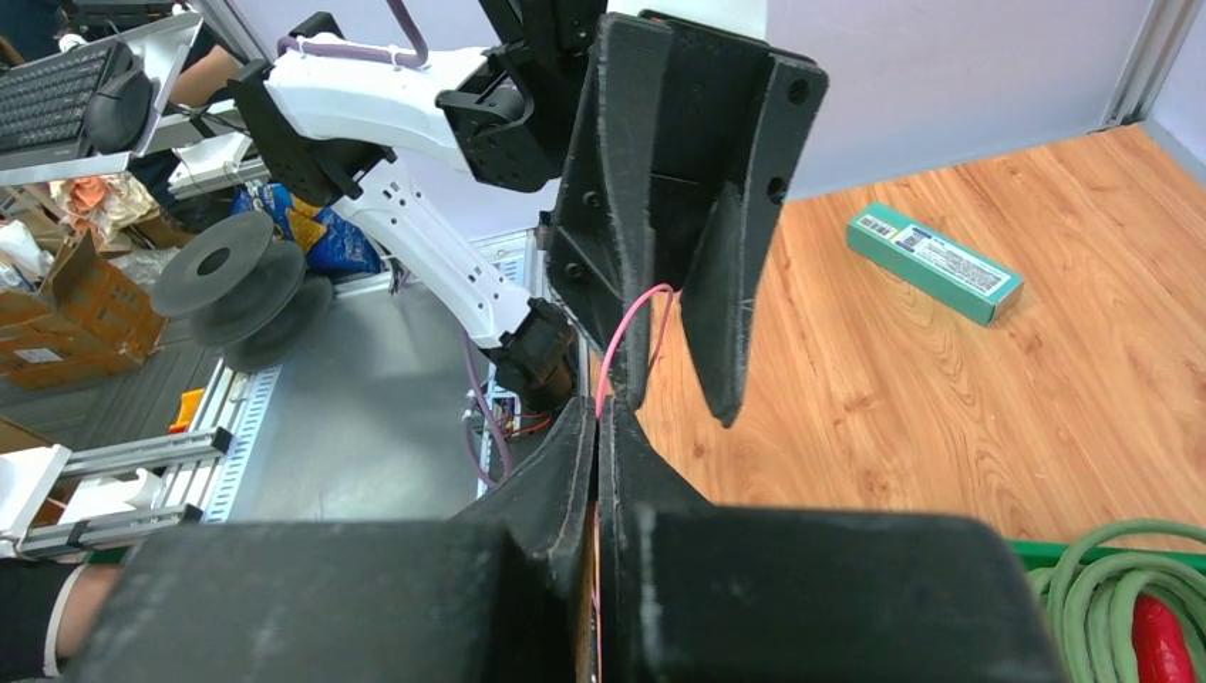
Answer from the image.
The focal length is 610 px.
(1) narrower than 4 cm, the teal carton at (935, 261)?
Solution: No.
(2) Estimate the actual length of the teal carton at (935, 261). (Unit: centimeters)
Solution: It's about 19.1 cm long.
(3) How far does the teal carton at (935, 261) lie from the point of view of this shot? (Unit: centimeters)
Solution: Depth: 65.4 cm.
